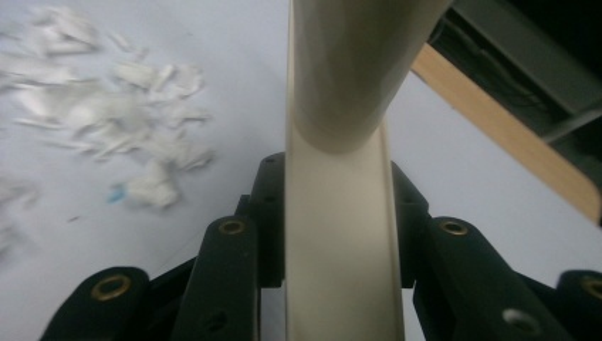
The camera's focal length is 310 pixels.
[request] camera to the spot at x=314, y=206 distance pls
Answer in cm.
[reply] approximately 8 cm
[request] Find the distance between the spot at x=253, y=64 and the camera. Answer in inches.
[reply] approximately 10 in
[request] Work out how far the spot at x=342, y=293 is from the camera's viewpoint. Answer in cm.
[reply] approximately 7 cm
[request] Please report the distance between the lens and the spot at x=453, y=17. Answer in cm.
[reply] approximately 139 cm
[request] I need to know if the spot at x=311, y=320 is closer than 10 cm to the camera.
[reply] yes
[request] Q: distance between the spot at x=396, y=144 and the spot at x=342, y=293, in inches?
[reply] approximately 8 in
